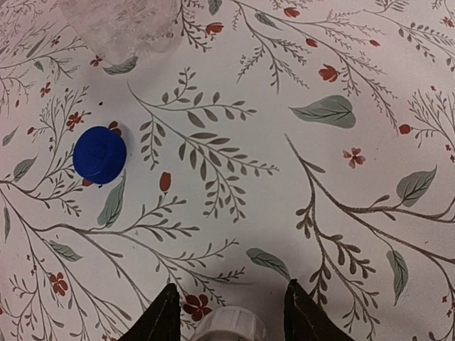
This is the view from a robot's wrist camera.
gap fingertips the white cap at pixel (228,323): 1.4 centimeters.
